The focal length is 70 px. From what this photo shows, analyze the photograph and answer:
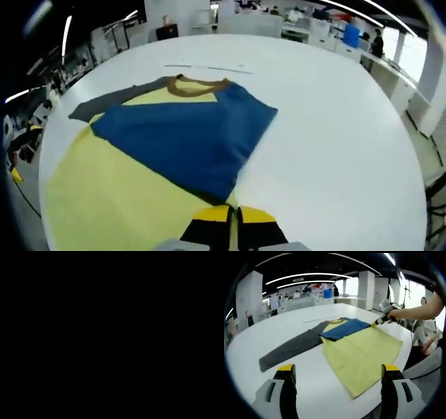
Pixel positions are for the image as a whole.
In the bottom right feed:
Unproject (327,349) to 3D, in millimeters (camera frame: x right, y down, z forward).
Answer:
(-38, 55, 254)

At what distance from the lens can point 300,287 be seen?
15.852 ft

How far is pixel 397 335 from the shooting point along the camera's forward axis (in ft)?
1.16

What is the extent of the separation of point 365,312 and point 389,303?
0.44m

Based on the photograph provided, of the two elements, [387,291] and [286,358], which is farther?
[387,291]

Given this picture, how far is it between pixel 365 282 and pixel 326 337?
181.77 inches

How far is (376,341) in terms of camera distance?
0.30 metres

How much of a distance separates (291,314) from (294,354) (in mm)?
675

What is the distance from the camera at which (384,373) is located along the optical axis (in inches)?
2.74

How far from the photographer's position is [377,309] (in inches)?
169.72

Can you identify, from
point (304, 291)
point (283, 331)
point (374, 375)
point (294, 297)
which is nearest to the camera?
point (374, 375)

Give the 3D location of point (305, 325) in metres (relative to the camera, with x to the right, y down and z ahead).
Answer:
(-0.206, -0.053, 0.432)

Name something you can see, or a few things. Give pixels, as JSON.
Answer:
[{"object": "desk", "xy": [265, 334]}]

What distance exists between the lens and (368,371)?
18.1 centimetres

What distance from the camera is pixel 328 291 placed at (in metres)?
2.37

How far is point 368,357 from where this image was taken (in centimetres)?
23.0

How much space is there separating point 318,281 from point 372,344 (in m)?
7.11

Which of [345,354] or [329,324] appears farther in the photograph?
[329,324]
